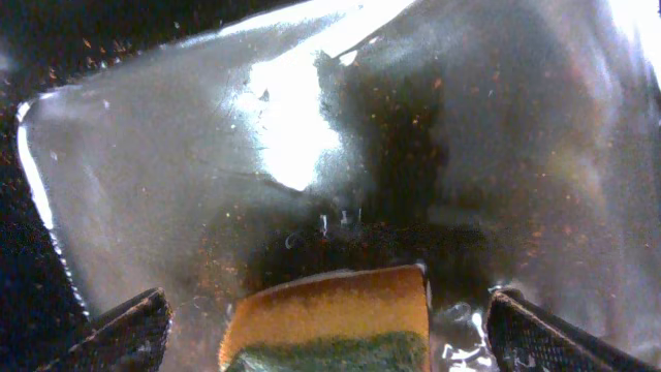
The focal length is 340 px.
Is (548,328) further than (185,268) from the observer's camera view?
No

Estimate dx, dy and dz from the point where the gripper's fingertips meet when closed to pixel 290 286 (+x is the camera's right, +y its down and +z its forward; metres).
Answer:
(-0.011, -0.005, 0.005)

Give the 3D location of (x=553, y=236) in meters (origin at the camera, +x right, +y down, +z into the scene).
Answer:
(0.060, 0.014, 0.088)

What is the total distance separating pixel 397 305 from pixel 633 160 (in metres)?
0.069

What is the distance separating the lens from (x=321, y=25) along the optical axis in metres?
0.083

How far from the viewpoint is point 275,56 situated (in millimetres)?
86

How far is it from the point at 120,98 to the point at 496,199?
0.349 feet

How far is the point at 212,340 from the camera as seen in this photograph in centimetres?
10.7

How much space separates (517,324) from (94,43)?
12.6cm

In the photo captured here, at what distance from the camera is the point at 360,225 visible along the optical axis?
94 millimetres

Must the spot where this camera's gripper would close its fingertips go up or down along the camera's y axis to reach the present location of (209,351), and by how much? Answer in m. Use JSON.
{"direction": "down", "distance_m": 0.020}

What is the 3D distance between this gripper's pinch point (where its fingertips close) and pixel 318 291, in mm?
5

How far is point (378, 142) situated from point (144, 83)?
6.6cm

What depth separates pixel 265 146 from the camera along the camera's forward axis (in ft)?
0.300

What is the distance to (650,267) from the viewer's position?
0.087 metres

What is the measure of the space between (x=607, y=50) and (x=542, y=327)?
0.213ft

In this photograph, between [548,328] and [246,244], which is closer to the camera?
[548,328]

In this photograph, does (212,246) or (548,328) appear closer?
(548,328)

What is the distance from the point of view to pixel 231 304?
10.4cm

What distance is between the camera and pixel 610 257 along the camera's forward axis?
0.088 meters

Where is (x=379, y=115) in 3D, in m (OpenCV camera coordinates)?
(0.013, -0.018, 0.086)

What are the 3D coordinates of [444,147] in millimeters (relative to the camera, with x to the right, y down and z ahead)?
(30, -10, 86)

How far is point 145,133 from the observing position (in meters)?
0.094

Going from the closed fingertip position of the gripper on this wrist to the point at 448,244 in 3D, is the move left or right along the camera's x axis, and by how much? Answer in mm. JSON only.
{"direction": "right", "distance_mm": 34}
